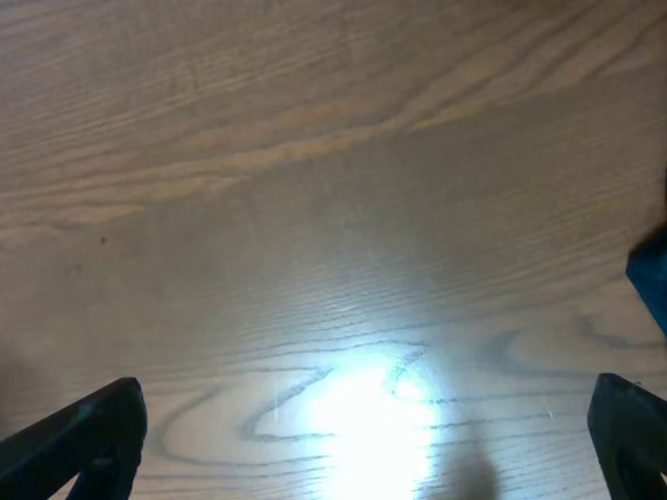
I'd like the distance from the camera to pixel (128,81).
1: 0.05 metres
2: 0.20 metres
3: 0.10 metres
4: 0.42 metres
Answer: 4
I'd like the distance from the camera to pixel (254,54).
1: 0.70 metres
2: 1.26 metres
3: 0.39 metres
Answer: 3
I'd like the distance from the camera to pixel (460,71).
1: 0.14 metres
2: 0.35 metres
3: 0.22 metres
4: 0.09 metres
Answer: 2
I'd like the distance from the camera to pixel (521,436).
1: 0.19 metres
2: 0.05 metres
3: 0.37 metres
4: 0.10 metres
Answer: 3
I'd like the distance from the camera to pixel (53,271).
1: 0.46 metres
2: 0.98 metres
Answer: 1
